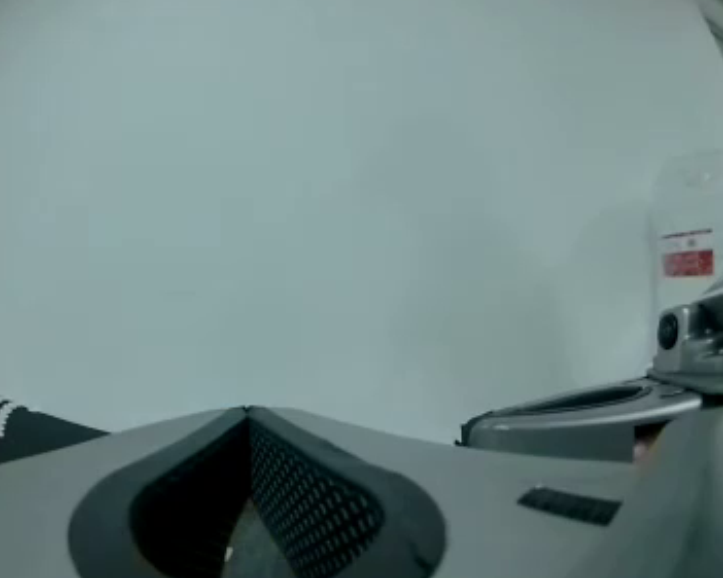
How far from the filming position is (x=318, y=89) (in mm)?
638

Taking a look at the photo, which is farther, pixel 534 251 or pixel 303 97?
pixel 534 251

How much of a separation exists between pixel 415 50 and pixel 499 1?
0.393m

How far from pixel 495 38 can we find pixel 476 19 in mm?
74

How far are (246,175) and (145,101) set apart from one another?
0.354 meters

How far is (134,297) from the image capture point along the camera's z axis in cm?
57.1

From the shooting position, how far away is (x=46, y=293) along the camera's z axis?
20.35 inches

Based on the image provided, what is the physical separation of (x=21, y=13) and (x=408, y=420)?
1863 millimetres

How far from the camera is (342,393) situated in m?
0.665

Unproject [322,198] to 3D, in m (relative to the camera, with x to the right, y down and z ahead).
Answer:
(-0.078, -0.193, 0.647)

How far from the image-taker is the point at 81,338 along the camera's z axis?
0.544 m

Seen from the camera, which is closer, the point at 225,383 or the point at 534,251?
the point at 225,383

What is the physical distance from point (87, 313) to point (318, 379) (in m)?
0.568

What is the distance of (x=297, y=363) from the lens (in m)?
0.646

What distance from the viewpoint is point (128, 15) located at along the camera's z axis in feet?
1.708

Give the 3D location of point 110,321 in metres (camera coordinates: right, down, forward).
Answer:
(-0.564, 0.095, 0.560)

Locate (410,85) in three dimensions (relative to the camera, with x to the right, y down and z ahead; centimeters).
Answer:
(14.6, -47.9, 68.0)

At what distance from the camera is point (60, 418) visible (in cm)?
53.6

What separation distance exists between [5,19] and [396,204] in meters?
1.631

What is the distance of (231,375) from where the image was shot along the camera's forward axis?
62.0 centimetres
